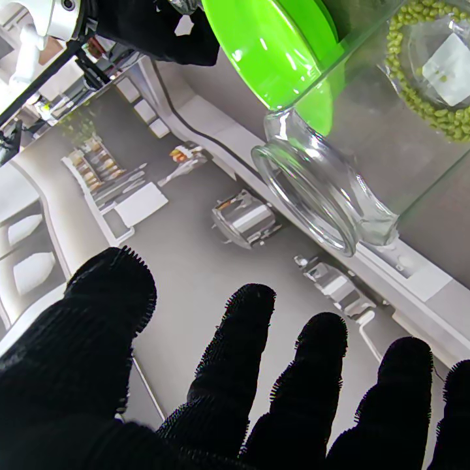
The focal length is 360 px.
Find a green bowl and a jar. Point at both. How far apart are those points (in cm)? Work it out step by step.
Green bowl: at (295, 43), depth ≈ 29.1 cm
Jar: at (420, 90), depth ≈ 26.3 cm
Difference across the image ≈ 10.4 cm
Depth difference = 29.1 − 26.3 = 2.8 cm
Straight-line distance = √(difference across the image² + depth difference²) = √(10.4² + 2.8²) = 10.8 cm
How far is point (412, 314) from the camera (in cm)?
49.2
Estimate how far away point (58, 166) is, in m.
0.960
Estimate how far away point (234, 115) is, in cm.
81.4
